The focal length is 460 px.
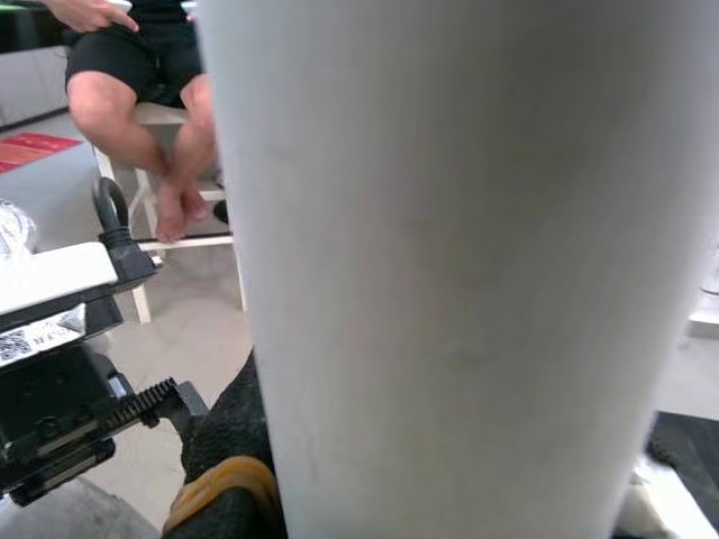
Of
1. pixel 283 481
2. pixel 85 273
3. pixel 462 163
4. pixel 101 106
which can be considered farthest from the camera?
pixel 101 106

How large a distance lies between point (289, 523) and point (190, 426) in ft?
0.41

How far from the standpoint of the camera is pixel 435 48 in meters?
0.04

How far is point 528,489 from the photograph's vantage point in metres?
0.06

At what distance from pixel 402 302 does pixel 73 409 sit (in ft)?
0.51

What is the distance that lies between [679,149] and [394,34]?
1.15 inches

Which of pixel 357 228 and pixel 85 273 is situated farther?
pixel 85 273

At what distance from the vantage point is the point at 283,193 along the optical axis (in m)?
0.05

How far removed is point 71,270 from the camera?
0.13 metres

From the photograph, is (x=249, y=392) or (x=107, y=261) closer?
(x=249, y=392)

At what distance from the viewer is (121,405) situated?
6.60 inches

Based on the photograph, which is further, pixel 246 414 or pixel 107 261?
pixel 107 261

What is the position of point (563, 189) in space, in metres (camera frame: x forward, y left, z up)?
(0.044, -0.020, 0.007)

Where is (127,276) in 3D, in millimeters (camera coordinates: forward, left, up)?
(142, 73, -5)

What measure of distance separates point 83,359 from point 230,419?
0.12 m

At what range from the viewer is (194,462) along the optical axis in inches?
2.53

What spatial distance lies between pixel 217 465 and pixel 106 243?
10.9 cm

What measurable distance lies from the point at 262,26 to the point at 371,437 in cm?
4.8

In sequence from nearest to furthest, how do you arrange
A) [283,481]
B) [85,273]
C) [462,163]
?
[462,163], [283,481], [85,273]

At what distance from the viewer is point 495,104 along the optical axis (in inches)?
1.63

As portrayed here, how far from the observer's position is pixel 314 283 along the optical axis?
0.05m

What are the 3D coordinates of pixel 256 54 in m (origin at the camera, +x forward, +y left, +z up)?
(0.045, 0.010, 0.020)

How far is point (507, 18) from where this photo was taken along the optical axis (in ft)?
0.13
